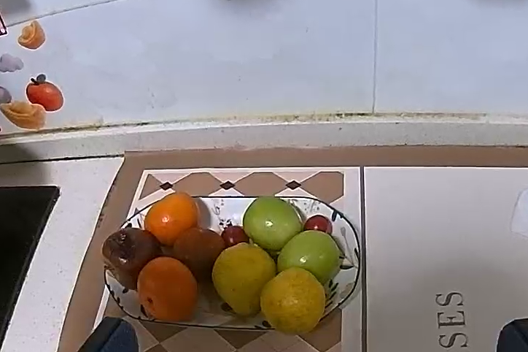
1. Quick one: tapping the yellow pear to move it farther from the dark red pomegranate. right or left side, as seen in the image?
Left.
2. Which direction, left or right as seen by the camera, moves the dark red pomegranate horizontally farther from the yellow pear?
Left.
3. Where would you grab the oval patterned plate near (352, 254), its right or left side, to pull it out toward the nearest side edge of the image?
Right.
